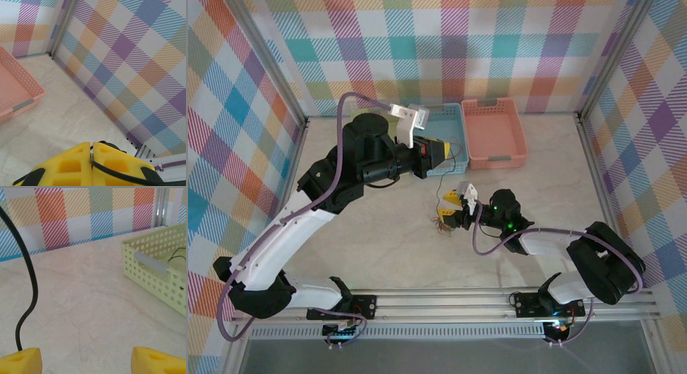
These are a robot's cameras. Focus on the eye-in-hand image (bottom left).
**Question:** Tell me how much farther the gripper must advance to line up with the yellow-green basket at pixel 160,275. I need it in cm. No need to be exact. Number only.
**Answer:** 25

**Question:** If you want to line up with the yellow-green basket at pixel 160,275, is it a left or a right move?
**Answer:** right

